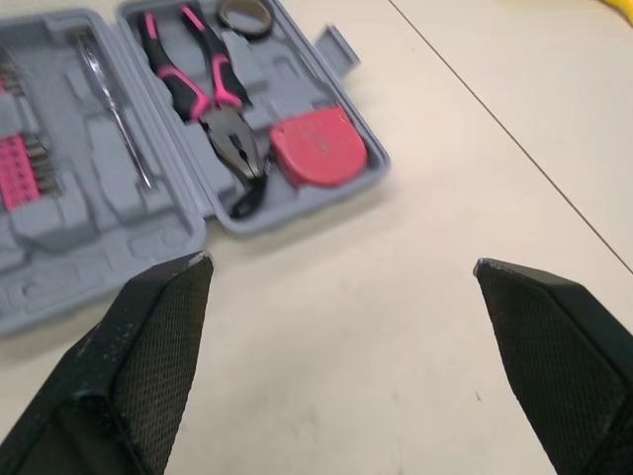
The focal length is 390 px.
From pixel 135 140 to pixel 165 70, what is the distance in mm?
57

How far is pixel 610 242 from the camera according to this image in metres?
0.299

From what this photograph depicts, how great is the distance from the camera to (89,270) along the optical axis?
201 mm

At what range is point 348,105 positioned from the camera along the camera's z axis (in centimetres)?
27.0

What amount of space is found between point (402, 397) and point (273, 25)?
0.911 feet

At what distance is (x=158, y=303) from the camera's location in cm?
6.9

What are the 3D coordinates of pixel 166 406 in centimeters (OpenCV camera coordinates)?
(-2.7, 3.0, 7.0)

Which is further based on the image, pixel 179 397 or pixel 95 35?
pixel 95 35

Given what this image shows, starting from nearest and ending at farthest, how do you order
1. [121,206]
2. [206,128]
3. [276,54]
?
1. [121,206]
2. [206,128]
3. [276,54]

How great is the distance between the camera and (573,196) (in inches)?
12.22

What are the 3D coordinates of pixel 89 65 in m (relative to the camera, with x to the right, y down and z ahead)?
(-0.147, -0.115, 0.252)

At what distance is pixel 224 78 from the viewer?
0.256 meters

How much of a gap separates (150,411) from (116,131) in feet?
0.690

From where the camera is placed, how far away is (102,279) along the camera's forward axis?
197 millimetres

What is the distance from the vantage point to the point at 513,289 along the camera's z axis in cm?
8.3

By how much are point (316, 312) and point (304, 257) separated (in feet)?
0.111

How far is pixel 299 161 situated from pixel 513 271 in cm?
17.4

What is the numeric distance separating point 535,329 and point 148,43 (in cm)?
28.5

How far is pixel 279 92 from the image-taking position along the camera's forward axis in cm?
27.3

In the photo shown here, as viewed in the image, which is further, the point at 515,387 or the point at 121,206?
the point at 121,206

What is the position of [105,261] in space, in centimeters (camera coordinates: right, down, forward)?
(-11.0, 1.1, 20.4)

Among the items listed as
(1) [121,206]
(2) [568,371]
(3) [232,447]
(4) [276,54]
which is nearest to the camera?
(2) [568,371]

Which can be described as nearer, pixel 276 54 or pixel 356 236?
pixel 356 236
